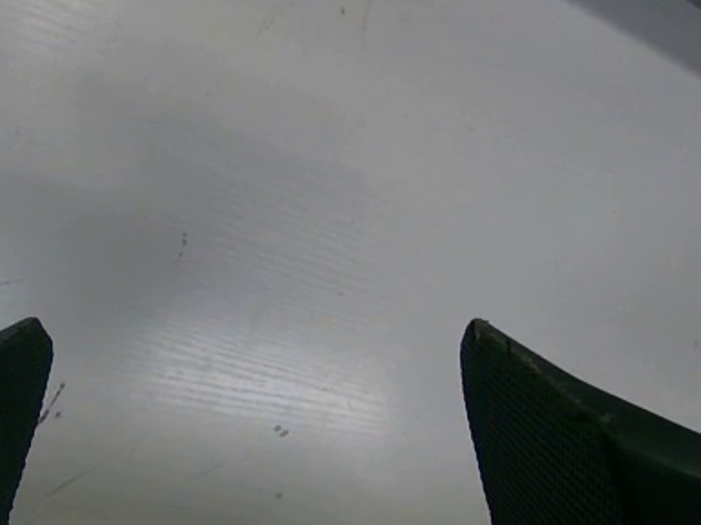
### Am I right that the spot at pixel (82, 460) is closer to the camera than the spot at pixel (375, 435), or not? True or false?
true

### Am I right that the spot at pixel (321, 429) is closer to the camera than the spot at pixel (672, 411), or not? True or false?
true

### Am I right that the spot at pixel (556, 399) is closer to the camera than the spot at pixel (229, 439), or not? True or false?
true

